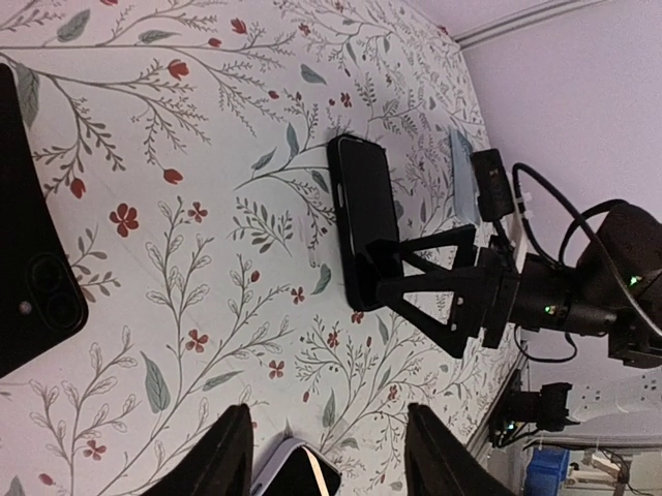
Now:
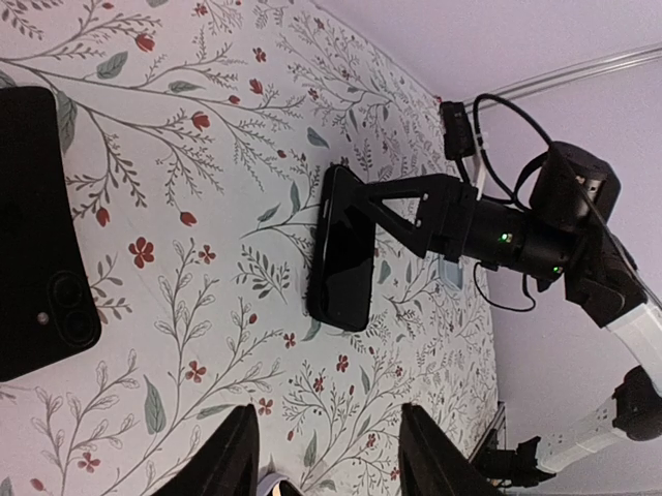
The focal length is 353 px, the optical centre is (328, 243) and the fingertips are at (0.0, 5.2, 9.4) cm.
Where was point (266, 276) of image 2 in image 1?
[267, 228]
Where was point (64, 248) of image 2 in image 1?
[37, 229]
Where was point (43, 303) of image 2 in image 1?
[23, 291]
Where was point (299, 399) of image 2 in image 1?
[313, 357]
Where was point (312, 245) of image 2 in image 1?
[316, 190]
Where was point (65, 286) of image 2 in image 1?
[43, 270]
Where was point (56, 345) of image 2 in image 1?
[43, 334]
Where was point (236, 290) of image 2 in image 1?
[234, 248]
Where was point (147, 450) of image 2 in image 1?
[153, 429]
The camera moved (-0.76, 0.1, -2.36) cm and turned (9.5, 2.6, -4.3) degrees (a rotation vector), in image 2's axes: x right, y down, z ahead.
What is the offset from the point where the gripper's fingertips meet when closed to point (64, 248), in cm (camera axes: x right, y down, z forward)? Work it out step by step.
In image 1: (37, 229)
Lens distortion: too large to triangulate
Estimated depth ≈ 14.5 cm
Right of the camera ≈ -13.4 cm
Down from the camera ≈ 0.3 cm
From the fingertips = (right, down, depth) − fingertips = (-13.4, 0.3, 14.5) − (0.0, 5.2, 9.4) = (-13.4, -4.9, 5.1) cm
Between the fingers? no
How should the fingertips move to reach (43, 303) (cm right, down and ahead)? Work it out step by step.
In image 1: (23, 291)
Lens distortion: too large to triangulate
Estimated depth ≈ 13.1 cm
Right of the camera ≈ -13.8 cm
Down from the camera ≈ 2.9 cm
From the fingertips = (right, down, depth) − fingertips = (-13.8, 2.9, 13.1) − (0.0, 5.2, 9.4) = (-13.8, -2.3, 3.7) cm
Between the fingers? no
